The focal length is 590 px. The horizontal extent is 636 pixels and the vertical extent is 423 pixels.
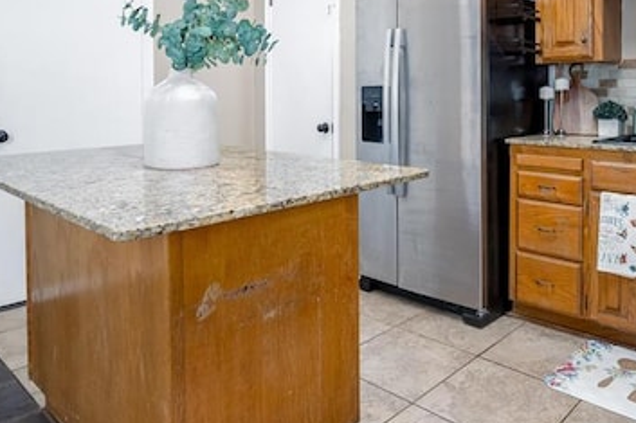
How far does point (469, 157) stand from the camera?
2.89m

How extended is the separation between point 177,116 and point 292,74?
2322 mm

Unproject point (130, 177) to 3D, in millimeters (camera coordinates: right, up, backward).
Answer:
(-528, 101, -1745)

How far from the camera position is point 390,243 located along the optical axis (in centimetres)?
338

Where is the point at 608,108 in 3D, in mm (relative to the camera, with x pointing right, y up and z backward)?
(1559, 551, -2975)

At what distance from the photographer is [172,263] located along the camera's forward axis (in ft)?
4.59

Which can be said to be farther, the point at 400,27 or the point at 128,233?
the point at 400,27

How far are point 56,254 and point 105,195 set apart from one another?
0.62 meters

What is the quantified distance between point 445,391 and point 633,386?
75cm

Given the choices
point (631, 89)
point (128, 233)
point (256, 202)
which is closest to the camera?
point (128, 233)

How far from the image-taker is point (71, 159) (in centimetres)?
218

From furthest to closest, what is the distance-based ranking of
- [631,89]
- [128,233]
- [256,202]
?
[631,89]
[256,202]
[128,233]

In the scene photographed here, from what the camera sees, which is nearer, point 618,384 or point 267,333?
point 267,333

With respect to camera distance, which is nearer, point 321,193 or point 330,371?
point 321,193

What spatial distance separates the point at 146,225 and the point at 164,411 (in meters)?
0.54

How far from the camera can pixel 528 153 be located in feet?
9.27

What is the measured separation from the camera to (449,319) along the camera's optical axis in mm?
3100

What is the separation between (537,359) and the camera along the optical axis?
101 inches

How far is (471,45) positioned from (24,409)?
2.45 metres

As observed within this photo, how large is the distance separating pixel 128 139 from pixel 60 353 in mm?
2007

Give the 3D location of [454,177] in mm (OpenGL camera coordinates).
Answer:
(716, 179, -2979)

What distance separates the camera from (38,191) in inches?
60.6

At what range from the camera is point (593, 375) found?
7.79ft
